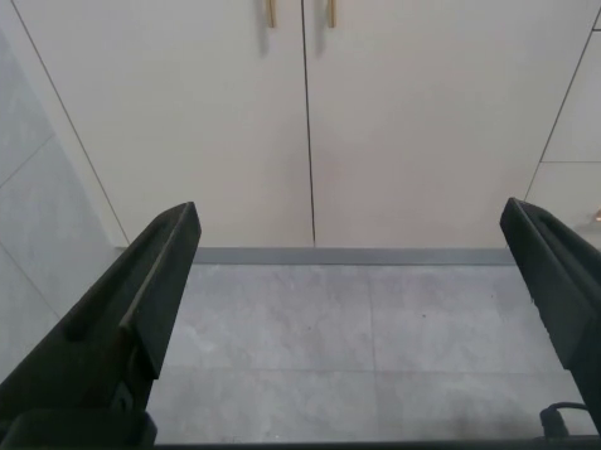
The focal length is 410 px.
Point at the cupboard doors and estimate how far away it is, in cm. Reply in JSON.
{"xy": [426, 114], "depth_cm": 67.6}
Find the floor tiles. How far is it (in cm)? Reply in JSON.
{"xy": [349, 329], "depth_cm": 89.9}
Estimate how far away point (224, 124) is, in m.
0.699
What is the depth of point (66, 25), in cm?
59.1
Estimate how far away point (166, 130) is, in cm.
71.0
